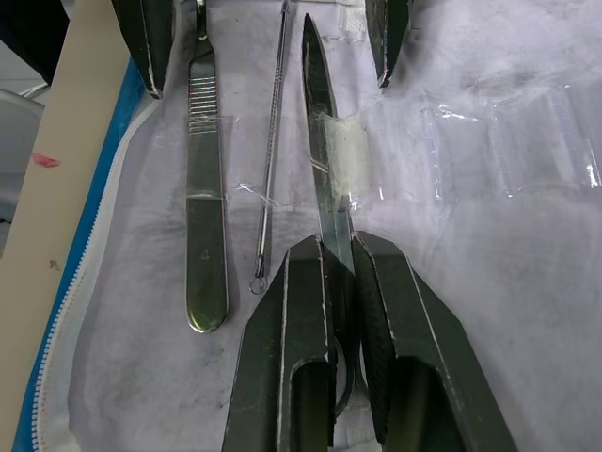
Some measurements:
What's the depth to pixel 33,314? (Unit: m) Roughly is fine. About 0.09 m
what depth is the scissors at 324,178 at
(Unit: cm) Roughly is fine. About 11 cm
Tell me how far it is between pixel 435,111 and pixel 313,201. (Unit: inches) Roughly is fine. About 2 in
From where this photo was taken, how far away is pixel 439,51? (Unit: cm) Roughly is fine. About 12 cm
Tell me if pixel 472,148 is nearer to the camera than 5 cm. No
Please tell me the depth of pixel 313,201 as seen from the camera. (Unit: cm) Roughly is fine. About 10 cm
